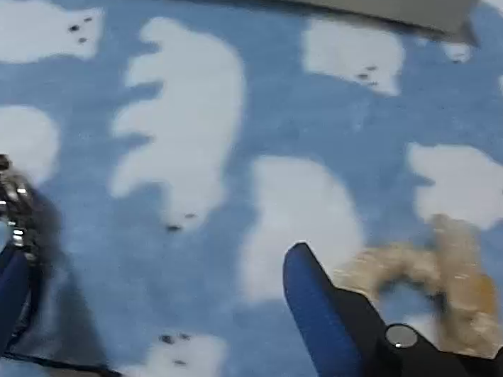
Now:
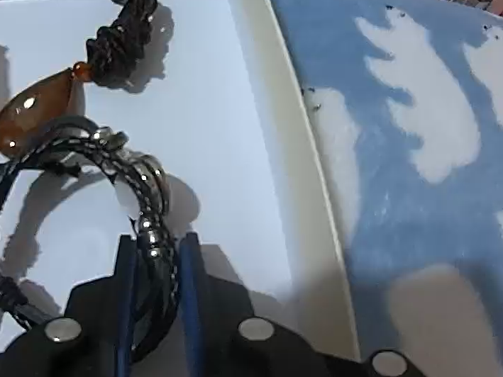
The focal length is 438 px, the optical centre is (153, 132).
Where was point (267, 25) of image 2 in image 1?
out of view
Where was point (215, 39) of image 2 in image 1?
out of view
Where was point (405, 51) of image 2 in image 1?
out of view
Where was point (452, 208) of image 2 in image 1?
out of view
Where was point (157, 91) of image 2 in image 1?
out of view
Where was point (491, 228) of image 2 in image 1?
out of view
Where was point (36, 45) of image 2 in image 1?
out of view
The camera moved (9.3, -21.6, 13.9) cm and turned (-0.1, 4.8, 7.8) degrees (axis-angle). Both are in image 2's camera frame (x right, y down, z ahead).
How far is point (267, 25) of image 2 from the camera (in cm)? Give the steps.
In image 1: out of view, so can't triangulate
Estimated depth ≈ 14.3 cm
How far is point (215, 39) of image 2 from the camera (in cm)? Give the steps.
In image 1: out of view, so can't triangulate
Estimated depth ≈ 17.5 cm
